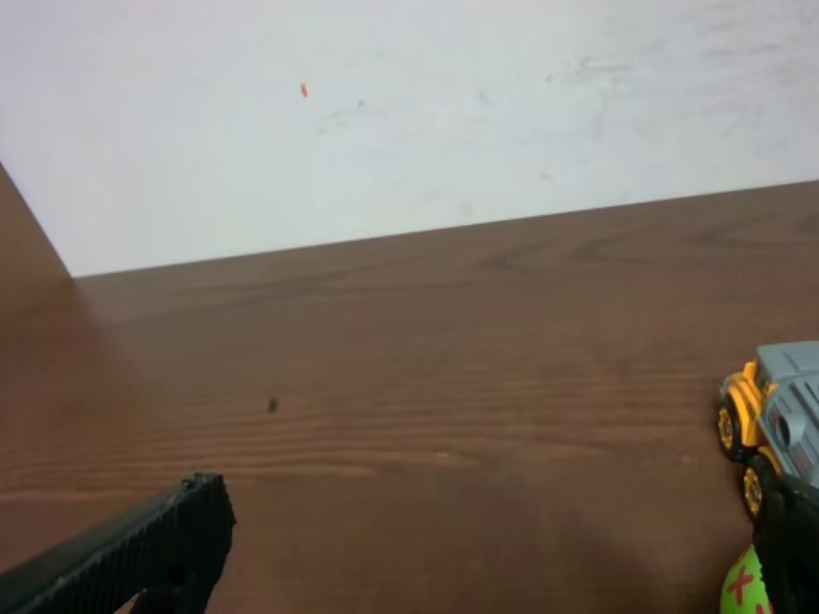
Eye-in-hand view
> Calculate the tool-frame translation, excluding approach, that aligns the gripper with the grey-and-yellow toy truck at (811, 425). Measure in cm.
In the gripper's own frame, pointing the fingers straight at the grey-and-yellow toy truck at (811, 425) calls for a shift of 13.5 cm to the right and 7.1 cm down.
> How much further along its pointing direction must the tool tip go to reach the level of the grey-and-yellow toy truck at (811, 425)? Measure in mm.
112 mm more.
